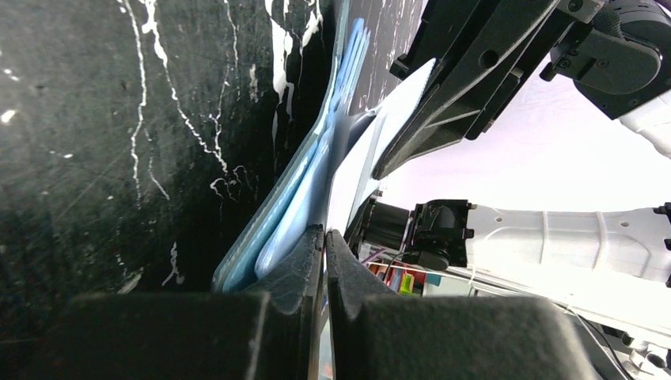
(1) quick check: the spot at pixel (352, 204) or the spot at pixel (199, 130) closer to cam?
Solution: spot at pixel (199, 130)
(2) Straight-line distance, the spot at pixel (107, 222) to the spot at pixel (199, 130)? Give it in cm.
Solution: 3.5
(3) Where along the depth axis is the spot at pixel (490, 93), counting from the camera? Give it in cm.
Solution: 19.9
